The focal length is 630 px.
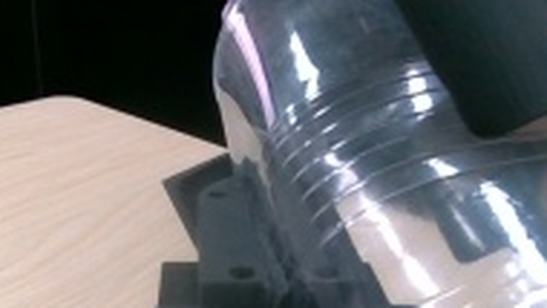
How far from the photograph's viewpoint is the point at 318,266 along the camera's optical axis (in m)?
0.082

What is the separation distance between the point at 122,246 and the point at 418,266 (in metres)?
0.340

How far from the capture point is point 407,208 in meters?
0.080

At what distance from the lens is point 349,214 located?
84mm

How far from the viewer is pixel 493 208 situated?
7.6cm

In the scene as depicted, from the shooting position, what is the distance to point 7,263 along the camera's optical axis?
35.1 centimetres

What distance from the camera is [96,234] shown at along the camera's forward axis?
40.0 cm

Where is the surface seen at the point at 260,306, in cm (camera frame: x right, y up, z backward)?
(-0.2, -1.9, -7.9)

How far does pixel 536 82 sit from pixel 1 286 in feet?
1.094

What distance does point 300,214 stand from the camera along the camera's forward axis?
0.293 feet

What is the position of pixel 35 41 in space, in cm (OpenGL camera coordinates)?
(-47.5, 22.4, -121.5)

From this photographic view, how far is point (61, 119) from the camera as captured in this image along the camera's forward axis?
598 mm

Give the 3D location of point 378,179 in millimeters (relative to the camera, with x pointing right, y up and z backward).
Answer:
(13, -4, -84)

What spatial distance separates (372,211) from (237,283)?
20 mm

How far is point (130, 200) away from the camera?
1.495 feet
